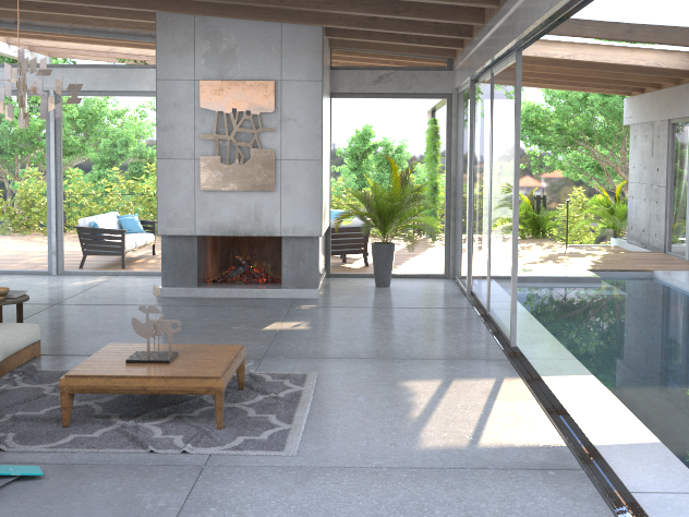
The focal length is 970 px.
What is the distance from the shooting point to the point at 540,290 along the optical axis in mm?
13316

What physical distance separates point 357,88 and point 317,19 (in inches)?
110

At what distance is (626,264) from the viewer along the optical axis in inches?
625

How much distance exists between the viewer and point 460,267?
1322cm

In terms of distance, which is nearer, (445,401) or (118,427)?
(118,427)

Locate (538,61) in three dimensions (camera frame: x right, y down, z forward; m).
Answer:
(3.27, -3.33, 16.19)

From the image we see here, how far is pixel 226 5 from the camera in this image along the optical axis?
11105mm

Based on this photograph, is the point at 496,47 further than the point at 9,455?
Yes

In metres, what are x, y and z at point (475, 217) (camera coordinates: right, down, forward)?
(1.65, -0.52, 12.11)

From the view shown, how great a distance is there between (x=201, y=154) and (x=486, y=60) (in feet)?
12.8

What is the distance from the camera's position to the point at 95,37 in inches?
547

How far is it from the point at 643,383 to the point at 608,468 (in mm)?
2560

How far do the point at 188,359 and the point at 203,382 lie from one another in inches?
22.5

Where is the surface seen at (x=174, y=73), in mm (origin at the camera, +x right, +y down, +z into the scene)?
(-2074, -2263, 11802)

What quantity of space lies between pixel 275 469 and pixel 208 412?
4.22 ft

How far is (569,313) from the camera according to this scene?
11.4m

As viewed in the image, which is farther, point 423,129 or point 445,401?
point 423,129

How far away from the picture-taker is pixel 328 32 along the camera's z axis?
12.2 metres

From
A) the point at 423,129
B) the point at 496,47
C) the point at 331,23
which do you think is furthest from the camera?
the point at 423,129

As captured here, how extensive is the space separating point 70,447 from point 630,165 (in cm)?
1653

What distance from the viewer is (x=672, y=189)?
17.6m

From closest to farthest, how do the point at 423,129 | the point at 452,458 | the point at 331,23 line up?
the point at 452,458 → the point at 331,23 → the point at 423,129

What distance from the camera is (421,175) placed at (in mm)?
13989
